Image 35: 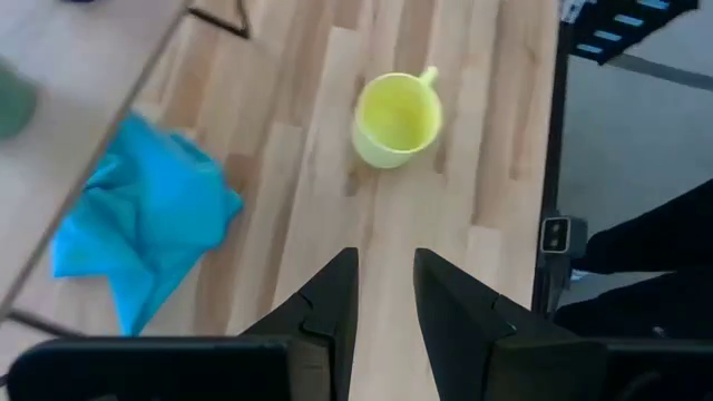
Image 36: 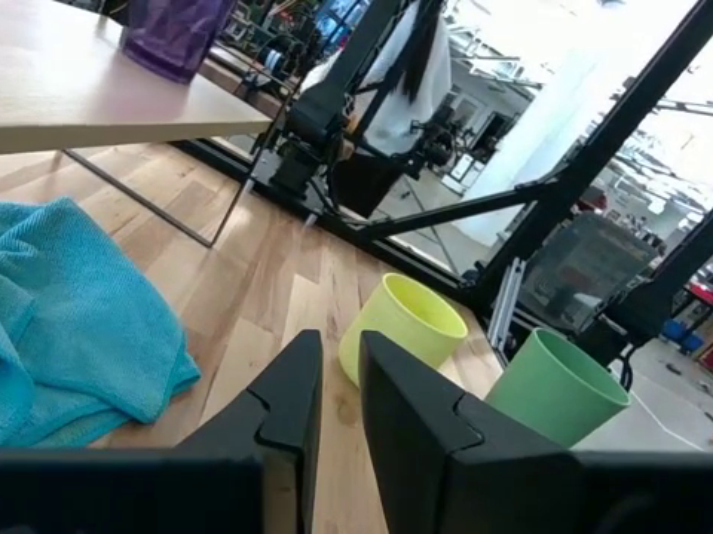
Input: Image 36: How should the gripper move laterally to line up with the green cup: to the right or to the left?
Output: Right.
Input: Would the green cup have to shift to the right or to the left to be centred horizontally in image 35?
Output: Right.
